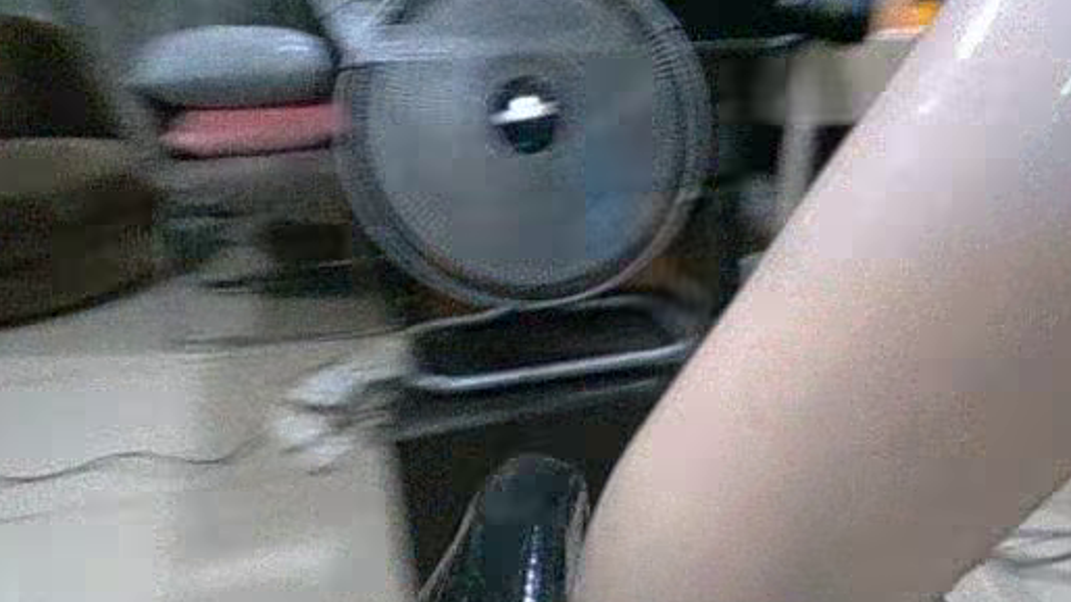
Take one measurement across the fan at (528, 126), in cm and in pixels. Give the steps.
Actual size ≈ 41.1 cm
Edge pixels: (351, 126), (711, 126)
Apparent size = 711 - 351 = 360 px
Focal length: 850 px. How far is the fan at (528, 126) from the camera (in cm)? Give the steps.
Depth = focal length · actual size / apparent size = 850 · 41.1 / 360 = 97.0 cm
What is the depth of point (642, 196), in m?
0.987
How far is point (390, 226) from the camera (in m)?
0.964
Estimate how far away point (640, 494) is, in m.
0.064
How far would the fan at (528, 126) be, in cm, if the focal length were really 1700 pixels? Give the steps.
Depth = focal length · actual size / apparent size = 1700 · 41.1 / 360 = 194.1 cm
